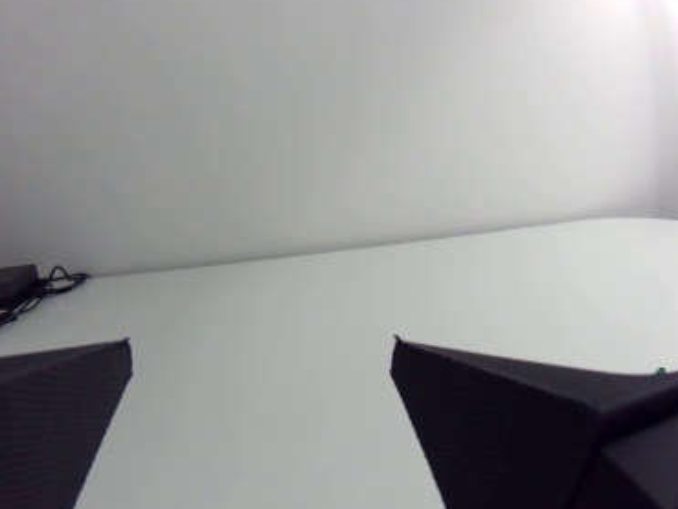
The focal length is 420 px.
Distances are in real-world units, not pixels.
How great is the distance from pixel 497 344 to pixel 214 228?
0.550 m

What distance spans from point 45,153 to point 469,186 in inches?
34.00

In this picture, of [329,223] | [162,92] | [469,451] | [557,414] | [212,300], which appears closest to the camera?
[557,414]

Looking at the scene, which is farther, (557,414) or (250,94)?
(250,94)

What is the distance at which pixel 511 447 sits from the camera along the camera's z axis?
0.213 feet

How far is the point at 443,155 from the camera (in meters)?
0.793

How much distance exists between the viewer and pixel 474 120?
0.781 m

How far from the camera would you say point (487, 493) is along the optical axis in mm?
70

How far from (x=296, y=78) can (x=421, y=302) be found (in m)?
0.445

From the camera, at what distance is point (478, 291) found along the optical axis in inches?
23.00

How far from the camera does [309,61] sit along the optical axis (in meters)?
0.697

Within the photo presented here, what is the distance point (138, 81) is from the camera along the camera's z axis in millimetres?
655

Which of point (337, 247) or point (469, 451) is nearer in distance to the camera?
point (469, 451)

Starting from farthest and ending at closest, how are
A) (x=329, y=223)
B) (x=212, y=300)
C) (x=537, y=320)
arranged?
(x=329, y=223), (x=212, y=300), (x=537, y=320)

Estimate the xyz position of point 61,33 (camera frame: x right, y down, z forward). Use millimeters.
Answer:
(-514, -432, 590)

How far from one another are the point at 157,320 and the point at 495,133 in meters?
0.722

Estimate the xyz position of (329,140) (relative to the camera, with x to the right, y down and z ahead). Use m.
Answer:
(-0.013, -0.209, 0.751)

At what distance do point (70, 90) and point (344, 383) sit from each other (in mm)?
712

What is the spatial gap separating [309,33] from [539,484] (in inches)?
30.11

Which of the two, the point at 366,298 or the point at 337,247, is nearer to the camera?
the point at 366,298

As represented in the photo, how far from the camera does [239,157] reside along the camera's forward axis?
2.407 feet

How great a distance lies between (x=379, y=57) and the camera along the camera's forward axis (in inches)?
28.16

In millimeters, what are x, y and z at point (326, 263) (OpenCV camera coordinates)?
(-23, 16, 746)
